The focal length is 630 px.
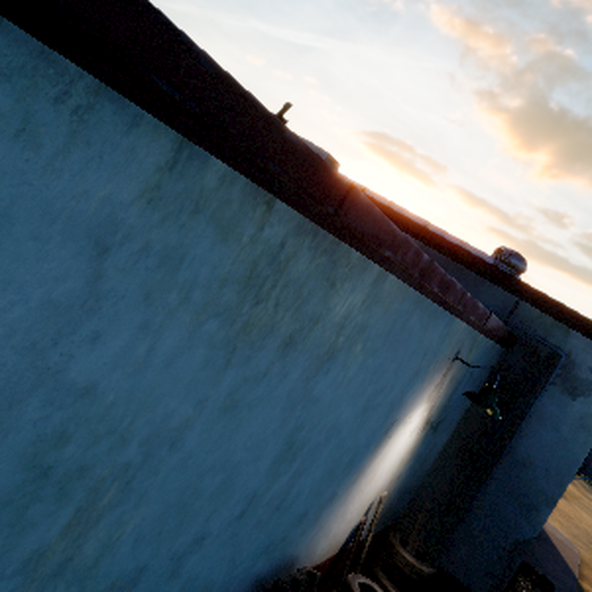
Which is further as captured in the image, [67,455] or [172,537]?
[172,537]

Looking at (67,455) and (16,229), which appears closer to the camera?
(16,229)

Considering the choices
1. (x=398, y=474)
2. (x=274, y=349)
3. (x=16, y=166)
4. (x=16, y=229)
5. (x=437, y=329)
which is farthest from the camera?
(x=398, y=474)

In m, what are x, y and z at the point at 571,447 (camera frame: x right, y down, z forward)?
(3.89, 2.03, 10.14)

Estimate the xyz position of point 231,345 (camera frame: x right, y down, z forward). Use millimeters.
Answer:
(-346, 228, 3331)

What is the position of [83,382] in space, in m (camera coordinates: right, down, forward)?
(-0.85, 0.33, 2.53)

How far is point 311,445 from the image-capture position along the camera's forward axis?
5.33m

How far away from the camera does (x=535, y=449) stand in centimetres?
1031

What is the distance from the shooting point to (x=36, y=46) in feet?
4.97

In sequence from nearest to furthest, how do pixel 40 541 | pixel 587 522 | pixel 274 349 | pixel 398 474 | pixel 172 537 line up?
pixel 40 541, pixel 274 349, pixel 172 537, pixel 398 474, pixel 587 522

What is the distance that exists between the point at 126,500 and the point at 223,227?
1579 millimetres

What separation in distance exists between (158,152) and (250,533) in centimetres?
392

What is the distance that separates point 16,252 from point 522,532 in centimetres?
989

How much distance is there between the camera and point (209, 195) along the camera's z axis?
2.47 meters

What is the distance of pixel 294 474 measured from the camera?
5379 millimetres

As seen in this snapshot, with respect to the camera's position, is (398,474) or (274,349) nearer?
(274,349)

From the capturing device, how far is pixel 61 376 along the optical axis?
2.40 m

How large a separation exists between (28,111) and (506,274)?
992 centimetres

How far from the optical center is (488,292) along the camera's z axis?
10816mm

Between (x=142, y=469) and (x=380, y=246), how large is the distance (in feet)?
6.07

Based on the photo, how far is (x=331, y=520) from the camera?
7262 mm

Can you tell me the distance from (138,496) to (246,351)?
3.00 ft

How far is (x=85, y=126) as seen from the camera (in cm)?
180
